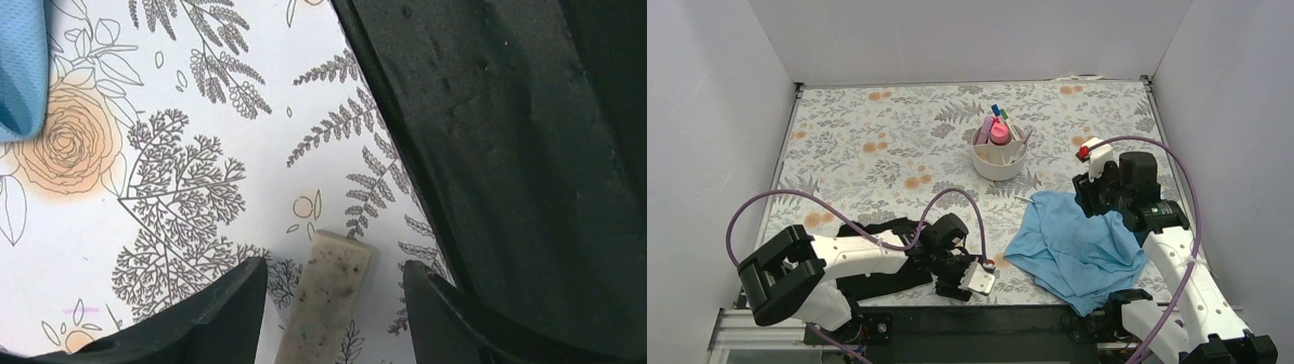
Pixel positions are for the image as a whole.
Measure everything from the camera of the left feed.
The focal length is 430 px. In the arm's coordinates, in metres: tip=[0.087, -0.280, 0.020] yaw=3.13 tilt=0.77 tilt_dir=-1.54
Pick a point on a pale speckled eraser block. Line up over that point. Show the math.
Pale speckled eraser block: at (322, 305)
Where the gripper would land: (334, 268)
Gap right in the picture ≈ -0.004 m
Gap up in the picture ≈ -0.011 m
Picture right, in the arm's axes = (cos(yaw), sin(yaw)) = (cos(3.13), sin(3.13)) = (-1.000, 0.012)
Picture up, in the arm's axes = (-sin(yaw), cos(yaw)) = (-0.012, -1.000)
Move = gap right × picture right + gap up × picture up = -0.004 × (-1.000, 0.012) + (-0.011) × (-0.012, -1.000) = (0.004, 0.011) m
Goal = tip + move = (0.087, -0.280) + (0.004, 0.011) = (0.091, -0.269) m
Length of the move = √(0.004² + 0.011²) = 0.012 m
Lined up already (within 0.02 m)? 0.012 < 0.02, so yes
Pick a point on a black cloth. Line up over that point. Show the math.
Black cloth: at (542, 116)
Where the gripper would land: (334, 268)
Gap right in the picture ≈ 0.070 m
Gap up in the picture ≈ 0.053 m
Picture right, in the arm's axes = (cos(yaw), sin(yaw)) = (cos(3.13), sin(3.13)) = (-1.000, 0.012)
Picture up, in the arm's axes = (-sin(yaw), cos(yaw)) = (-0.012, -1.000)
Move = gap right × picture right + gap up × picture up = 0.070 × (-1.000, 0.012) + 0.053 × (-0.012, -1.000) = (-0.071, -0.052) m
Goal = tip + move = (0.087, -0.280) + (-0.071, -0.052) = (0.016, -0.332) m
Length of the move = √((-0.071)² + (-0.052)²) = 0.088 m
Lined up already (within 0.02 m)? 0.088 ≥ 0.02, so no
